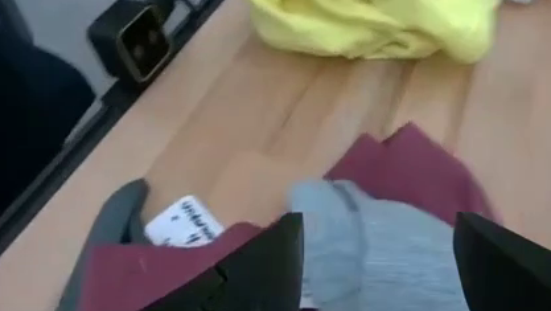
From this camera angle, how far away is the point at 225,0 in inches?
15.85

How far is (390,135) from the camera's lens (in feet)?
0.978

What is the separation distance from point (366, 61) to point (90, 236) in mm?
232

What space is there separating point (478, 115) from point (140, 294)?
0.831 feet

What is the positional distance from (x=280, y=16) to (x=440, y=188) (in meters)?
0.173

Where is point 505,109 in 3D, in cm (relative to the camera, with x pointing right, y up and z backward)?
(17.4, 3.5, -30.2)

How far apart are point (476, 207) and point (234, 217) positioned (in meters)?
0.148

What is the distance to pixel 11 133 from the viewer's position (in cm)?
71.1

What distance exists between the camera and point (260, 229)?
25.4 centimetres

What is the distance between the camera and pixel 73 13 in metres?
1.759

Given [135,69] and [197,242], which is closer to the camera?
[197,242]

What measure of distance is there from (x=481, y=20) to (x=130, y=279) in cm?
29.5

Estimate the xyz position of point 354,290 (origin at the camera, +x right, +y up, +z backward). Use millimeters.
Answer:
(34, -58, -180)

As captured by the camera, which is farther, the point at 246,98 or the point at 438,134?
the point at 246,98

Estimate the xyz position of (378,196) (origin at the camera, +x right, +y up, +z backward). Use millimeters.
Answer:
(62, -25, -253)

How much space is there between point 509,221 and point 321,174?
12.4 centimetres

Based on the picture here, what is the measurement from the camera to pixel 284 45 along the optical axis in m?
0.342

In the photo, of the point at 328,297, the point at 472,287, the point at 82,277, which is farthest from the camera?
the point at 82,277

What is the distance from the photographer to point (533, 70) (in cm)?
32.2

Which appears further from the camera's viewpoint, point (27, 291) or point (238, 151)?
point (238, 151)

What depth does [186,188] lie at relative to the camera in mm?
288

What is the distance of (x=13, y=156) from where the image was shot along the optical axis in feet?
2.317

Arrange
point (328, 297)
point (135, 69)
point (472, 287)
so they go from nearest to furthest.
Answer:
point (472, 287) < point (328, 297) < point (135, 69)
